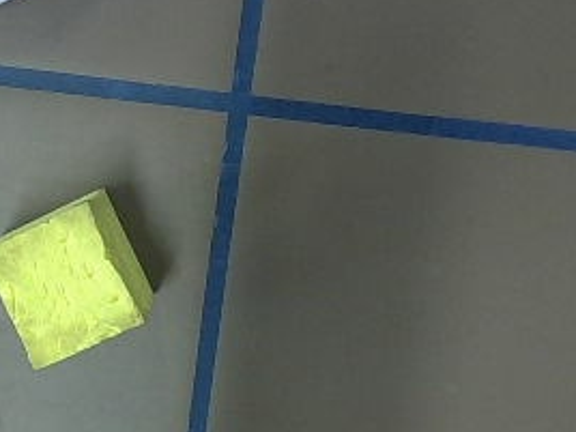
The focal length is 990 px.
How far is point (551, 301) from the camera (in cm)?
51.2
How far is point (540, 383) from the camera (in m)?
0.521
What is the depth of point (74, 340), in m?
0.456
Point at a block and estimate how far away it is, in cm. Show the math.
Pixel: (67, 274)
Edges: (40, 219), (97, 342)
Size in the image = sqrt((97 - 40)**2 + (342 - 219)**2) = 136 px
Physical size ~ 6.2 cm
Distance from the camera = focal length * physical size / size in the image = 990 * 6.2 / 136 = 45.1 cm
